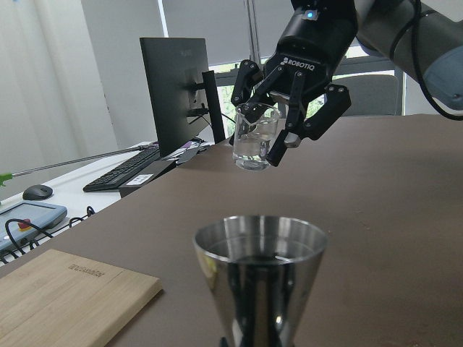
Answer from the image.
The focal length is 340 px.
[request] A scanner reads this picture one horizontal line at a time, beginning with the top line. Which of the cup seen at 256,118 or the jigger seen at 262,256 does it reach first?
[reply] the cup
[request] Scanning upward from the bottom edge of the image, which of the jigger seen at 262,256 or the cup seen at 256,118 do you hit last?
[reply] the cup
